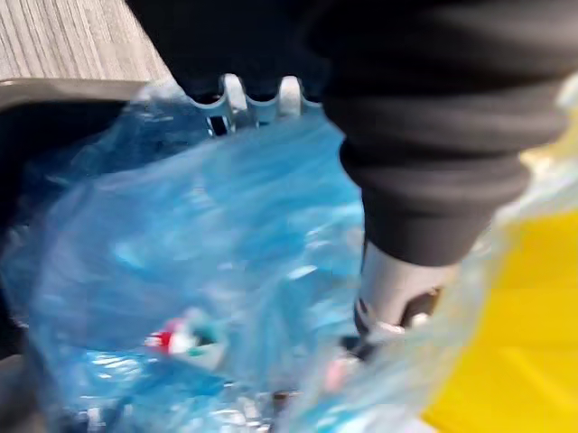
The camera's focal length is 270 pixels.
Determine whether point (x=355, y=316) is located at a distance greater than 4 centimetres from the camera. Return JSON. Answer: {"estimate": true}
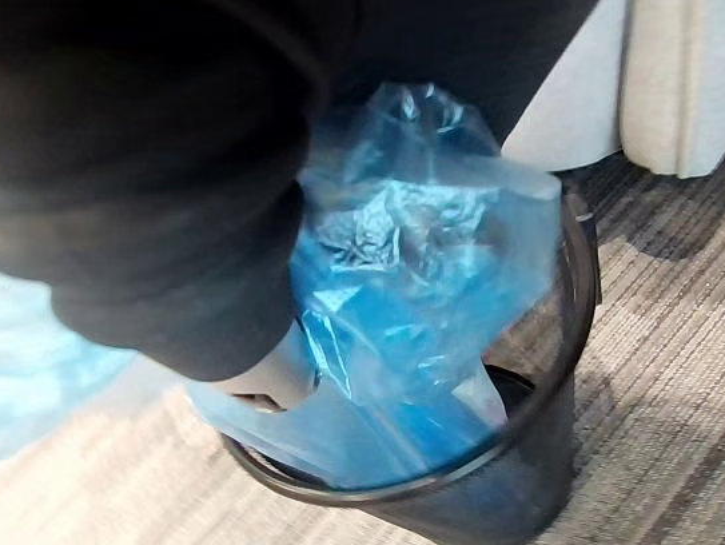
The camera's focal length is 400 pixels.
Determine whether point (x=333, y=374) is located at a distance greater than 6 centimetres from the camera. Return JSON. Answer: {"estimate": true}
